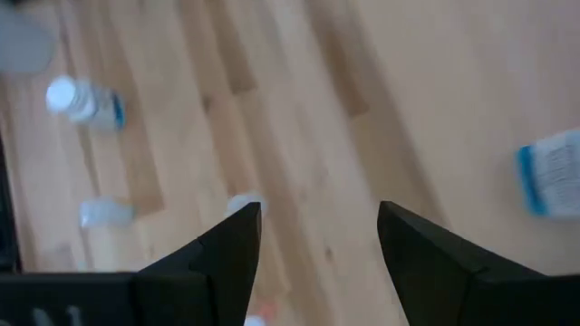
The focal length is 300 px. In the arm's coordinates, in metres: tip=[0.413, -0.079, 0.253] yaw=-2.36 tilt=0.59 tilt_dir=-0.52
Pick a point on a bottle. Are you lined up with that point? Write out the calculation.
Bottle: pixel (77, 99)
Where the gripper would land: (338, 223)
Offset right in the image ≈ -0.298 m
Offset up in the image ≈ 0.141 m
Image right, in the arm's axes = (cos(yaw), sin(yaw)) = (cos(-2.36), sin(-2.36)) = (-0.710, -0.704)
Image up, in the arm's axes = (-sin(yaw), cos(yaw)) = (0.704, -0.710)
Move = offset right * image right + offset up * image up = -0.298 * (-0.710, -0.704) + 0.141 * (0.704, -0.710) = (0.311, 0.110) m
New position = tip + move = (0.413, -0.079) + (0.311, 0.110) = (0.724, 0.031) m
Length of the move = sqrt(0.311^2 + 0.110^2) = 0.330 m
Lined up (within 0.02 m)? 0.330 >= 0.02, so no
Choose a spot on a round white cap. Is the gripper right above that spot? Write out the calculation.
Round white cap: pixel (61, 91)
Where the gripper would land: (338, 223)
Offset right in the image ≈ -0.316 m
Offset up in the image ≈ 0.149 m
Image right, in the arm's axes = (cos(yaw), sin(yaw)) = (cos(-2.36), sin(-2.36)) = (-0.710, -0.704)
Image up, in the arm's axes = (-sin(yaw), cos(yaw)) = (0.704, -0.710)
Move = offset right * image right + offset up * image up = -0.316 * (-0.710, -0.704) + 0.149 * (0.704, -0.710) = (0.329, 0.117) m
New position = tip + move = (0.413, -0.079) + (0.329, 0.117) = (0.742, 0.038) m
Length of the move = sqrt(0.329^2 + 0.117^2) = 0.349 m
Lined up (within 0.02 m)? 0.349 >= 0.02, so no
